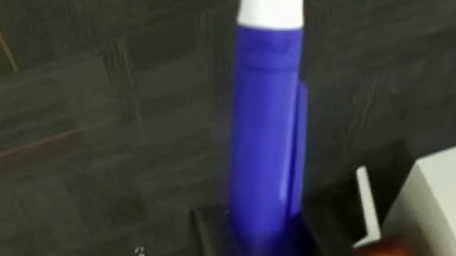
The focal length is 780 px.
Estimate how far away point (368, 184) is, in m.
3.527
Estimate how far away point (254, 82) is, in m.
0.146
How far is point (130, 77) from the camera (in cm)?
214.3
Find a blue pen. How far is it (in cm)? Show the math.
Position in the image: (268, 89)
Edges: (236, 42), (302, 46)
Span in pixels = √((302 − 236)² + (46 − 42)²) = 66 px
True span ≈ 1.2 cm
Distance from the camera = focal length × true span ÷ span in pixels = 780 × 1.2 ÷ 66 = 14.2 cm
